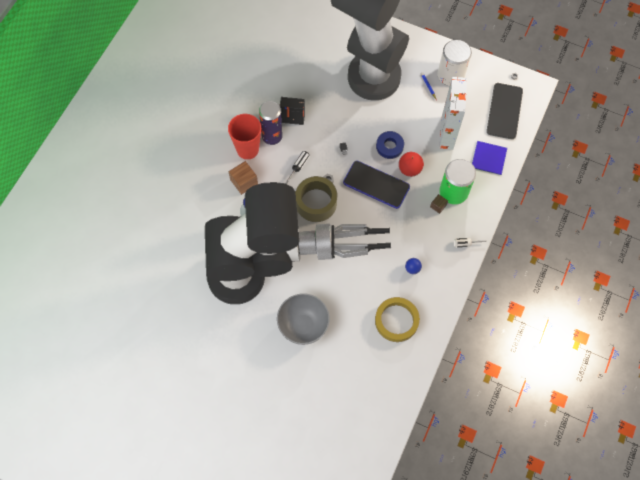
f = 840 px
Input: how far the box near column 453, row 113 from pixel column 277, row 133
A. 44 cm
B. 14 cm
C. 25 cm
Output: A
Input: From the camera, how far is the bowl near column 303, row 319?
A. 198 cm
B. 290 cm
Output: A
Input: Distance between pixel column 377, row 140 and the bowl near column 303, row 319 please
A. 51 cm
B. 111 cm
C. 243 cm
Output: A
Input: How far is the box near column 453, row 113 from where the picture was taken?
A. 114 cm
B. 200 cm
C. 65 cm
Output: B
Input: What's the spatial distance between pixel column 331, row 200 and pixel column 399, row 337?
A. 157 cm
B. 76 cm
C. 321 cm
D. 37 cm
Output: D
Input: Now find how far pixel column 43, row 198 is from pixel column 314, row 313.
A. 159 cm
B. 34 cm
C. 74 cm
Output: C
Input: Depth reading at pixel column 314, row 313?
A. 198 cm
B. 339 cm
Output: A
